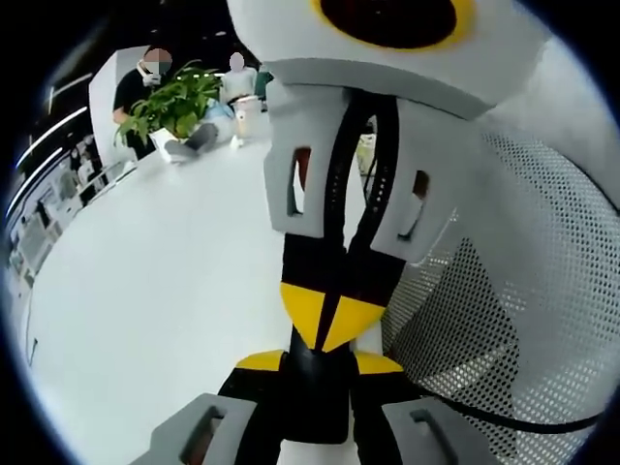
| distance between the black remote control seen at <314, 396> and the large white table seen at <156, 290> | 18.5 cm |
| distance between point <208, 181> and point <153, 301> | 25.8 cm |
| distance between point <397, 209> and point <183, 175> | 48.8 cm |
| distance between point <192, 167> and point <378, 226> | 52.5 cm |
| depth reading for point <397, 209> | 6.5 cm |
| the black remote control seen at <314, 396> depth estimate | 9.0 cm |
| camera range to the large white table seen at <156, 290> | 15.9 cm |
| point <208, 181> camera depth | 32.8 cm |
